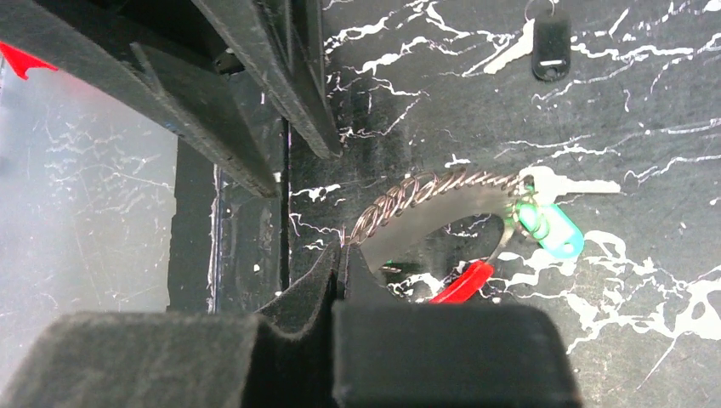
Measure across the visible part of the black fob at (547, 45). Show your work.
True span: about 2.2 cm
Edge pixels: (533, 44), (570, 47)
Apparent span = sqrt((570 - 533)^2 + (47 - 44)^2) = 37 px
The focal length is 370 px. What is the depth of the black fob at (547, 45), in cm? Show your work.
Depth = focal length * true span / apparent span = 370 * 2.2 / 37 = 22.0 cm
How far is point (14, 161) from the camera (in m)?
0.489
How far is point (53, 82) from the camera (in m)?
0.486
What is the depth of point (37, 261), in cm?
41.8
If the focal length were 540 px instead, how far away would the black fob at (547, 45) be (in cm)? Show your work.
Depth = focal length * true span / apparent span = 540 * 2.2 / 37 = 32.1 cm
